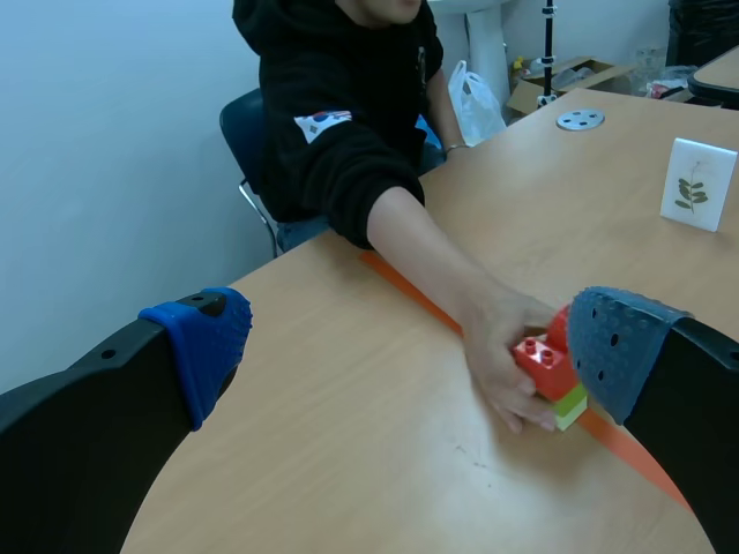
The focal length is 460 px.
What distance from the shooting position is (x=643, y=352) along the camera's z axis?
91 millimetres

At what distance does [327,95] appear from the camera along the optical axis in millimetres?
632

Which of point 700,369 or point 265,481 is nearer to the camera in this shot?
point 700,369

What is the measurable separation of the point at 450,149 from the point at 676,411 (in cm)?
96.0

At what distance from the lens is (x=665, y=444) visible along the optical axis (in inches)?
3.51

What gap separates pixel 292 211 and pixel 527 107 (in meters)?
1.715

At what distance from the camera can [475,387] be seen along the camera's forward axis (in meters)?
0.435

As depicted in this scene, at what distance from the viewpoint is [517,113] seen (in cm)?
231.3

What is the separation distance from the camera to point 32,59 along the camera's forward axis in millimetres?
748

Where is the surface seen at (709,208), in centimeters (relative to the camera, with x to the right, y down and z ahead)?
(37.5, -8.7, 50.1)

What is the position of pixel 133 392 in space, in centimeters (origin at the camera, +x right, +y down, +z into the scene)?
(-4.3, 1.9, 8.0)

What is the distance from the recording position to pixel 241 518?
39.1 cm

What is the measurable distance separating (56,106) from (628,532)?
1004 mm

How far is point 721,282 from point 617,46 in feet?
8.147

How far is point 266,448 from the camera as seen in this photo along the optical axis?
0.438 metres

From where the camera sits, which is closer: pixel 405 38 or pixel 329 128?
pixel 329 128

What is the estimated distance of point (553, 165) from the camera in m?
0.696

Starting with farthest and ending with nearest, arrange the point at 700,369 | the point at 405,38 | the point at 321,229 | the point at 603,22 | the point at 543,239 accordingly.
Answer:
the point at 603,22 → the point at 321,229 → the point at 405,38 → the point at 543,239 → the point at 700,369

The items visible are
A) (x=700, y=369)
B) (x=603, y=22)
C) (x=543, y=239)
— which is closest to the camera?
(x=700, y=369)

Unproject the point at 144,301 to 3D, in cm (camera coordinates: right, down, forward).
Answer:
(-51.1, 3.5, 101.0)

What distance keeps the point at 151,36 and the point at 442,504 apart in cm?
95.2

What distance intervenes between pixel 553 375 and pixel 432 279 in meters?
0.174

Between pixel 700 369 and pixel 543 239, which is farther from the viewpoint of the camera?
pixel 543 239
